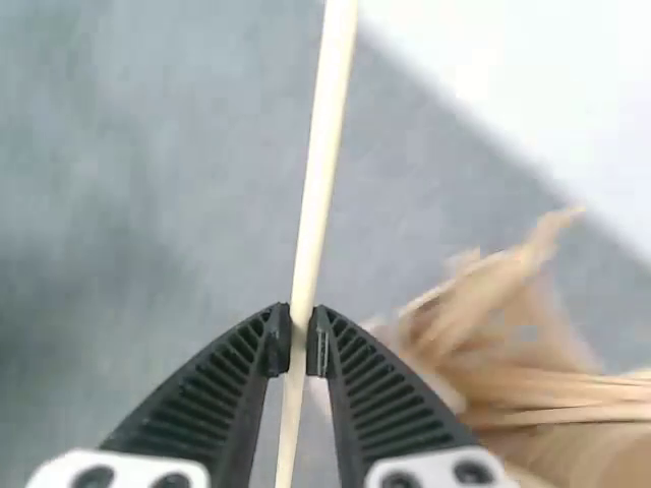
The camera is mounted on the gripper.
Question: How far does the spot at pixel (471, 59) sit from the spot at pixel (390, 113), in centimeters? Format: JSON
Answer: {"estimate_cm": 7.9}

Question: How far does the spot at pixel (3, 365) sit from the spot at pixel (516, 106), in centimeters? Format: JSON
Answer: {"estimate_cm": 41.7}

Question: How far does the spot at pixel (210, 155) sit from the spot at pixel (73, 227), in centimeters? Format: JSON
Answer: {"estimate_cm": 10.5}

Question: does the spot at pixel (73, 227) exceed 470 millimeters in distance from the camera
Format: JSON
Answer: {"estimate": false}

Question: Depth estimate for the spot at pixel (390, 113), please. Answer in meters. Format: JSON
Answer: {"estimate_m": 0.404}

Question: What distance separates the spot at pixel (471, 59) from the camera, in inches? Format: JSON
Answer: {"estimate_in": 15.1}

